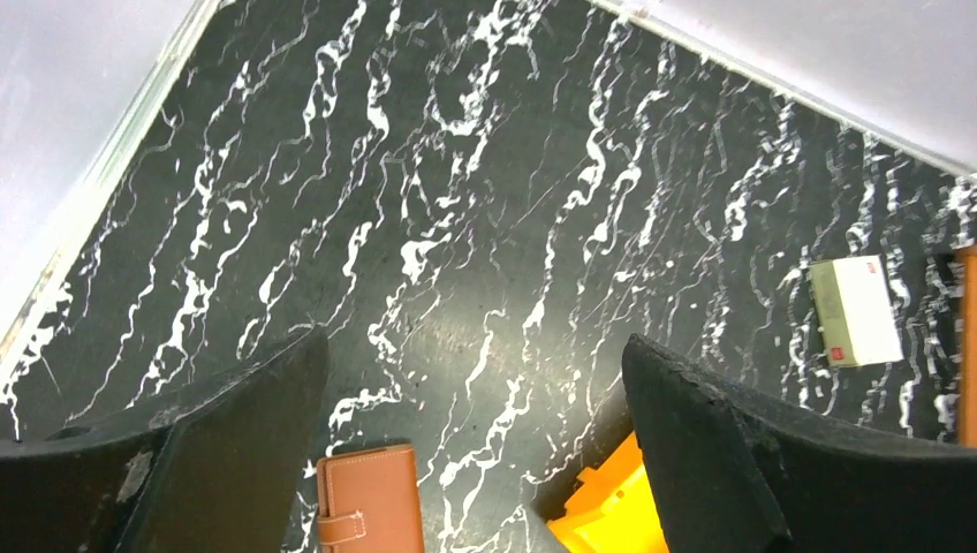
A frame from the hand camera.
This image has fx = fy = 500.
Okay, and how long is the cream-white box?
Best guess, 11 centimetres.
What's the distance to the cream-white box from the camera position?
51 centimetres.
